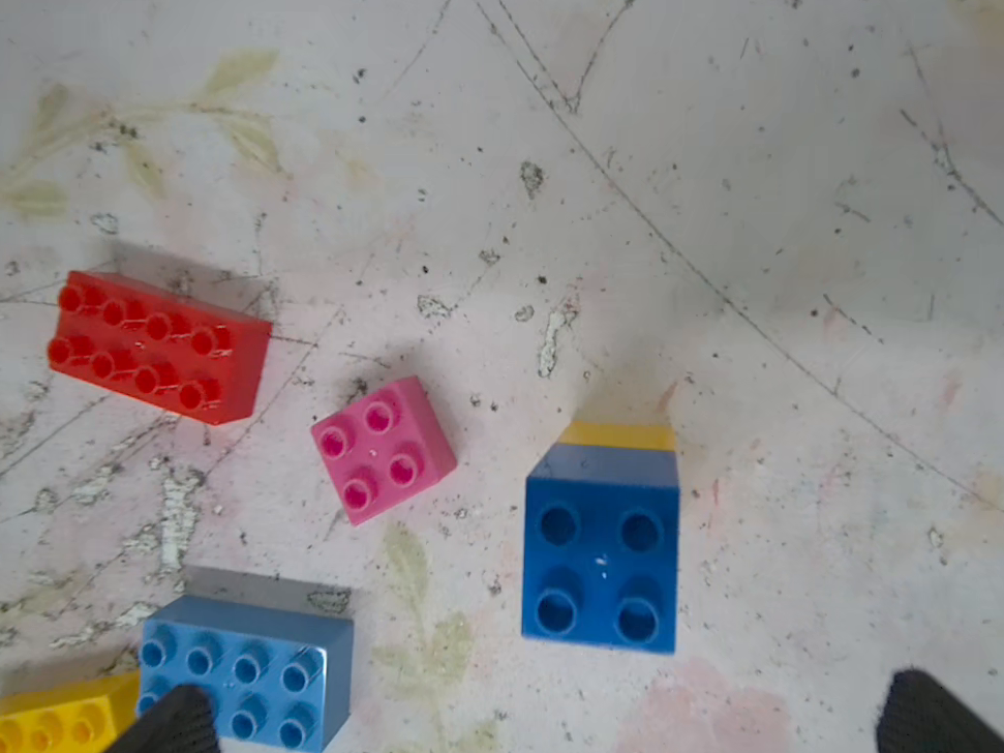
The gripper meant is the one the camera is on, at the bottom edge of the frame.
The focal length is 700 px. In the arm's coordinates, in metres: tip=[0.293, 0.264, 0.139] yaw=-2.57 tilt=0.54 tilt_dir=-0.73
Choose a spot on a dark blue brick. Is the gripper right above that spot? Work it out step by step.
Dark blue brick: at (601, 506)
Spot straight below the gripper: (580, 606)
Error right in the picture ≈ 0.004 m
Error up in the picture ≈ 0.019 m
Picture right, in the arm's axes = (cos(yaw), sin(yaw)) = (cos(-2.57), sin(-2.57)) = (-0.841, -0.541)
Picture up, in the arm's axes = (-sin(yaw), cos(yaw)) = (0.541, -0.841)
Move = error right × picture right + error up × picture up = 0.004 × (-0.841, -0.541) + 0.019 × (0.541, -0.841) = (0.007, -0.018) m
Target = tip + move = (0.293, 0.264) + (0.007, -0.018) = (0.300, 0.246) m
Length of the move = √(0.007² + (-0.018)²) = 0.019 m
Lined up (within 0.02 m)? 0.019 < 0.02, so yes
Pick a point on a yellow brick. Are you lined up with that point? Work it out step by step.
Yellow brick: at (23, 747)
Spot straight below the gripper: (580, 606)
Error right in the picture ≈ -0.193 m
Error up in the picture ≈ -0.074 m
Picture right, in the arm's axes = (cos(yaw), sin(yaw)) = (cos(-2.57), sin(-2.57)) = (-0.841, -0.541)
Picture up, in the arm's axes = (-sin(yaw), cos(yaw)) = (0.541, -0.841)
Move = error right × picture right + error up × picture up = -0.193 × (-0.841, -0.541) + (-0.074) × (0.541, -0.841) = (0.122, 0.167) m
Target = tip + move = (0.293, 0.264) + (0.122, 0.167) = (0.415, 0.431) m
Length of the move = √(0.122² + 0.167²) = 0.207 m
Lined up (within 0.02 m)? 0.207 ≥ 0.02, so no
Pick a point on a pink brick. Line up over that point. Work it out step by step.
Pink brick: at (388, 454)
Spot straight below the gripper: (580, 606)
Error right in the picture ≈ -0.064 m
Error up in the picture ≈ 0.020 m
Picture right, in the arm's axes = (cos(yaw), sin(yaw)) = (cos(-2.57), sin(-2.57)) = (-0.841, -0.541)
Picture up, in the arm's axes = (-sin(yaw), cos(yaw)) = (0.541, -0.841)
Move = error right × picture right + error up × picture up = -0.064 × (-0.841, -0.541) + 0.020 × (0.541, -0.841) = (0.065, 0.018) m
Target = tip + move = (0.293, 0.264) + (0.065, 0.018) = (0.358, 0.282) m
Length of the move = √(0.065² + 0.018²) = 0.067 m
Lined up before moving (within 0.02 m)? 0.067 ≥ 0.02, so no
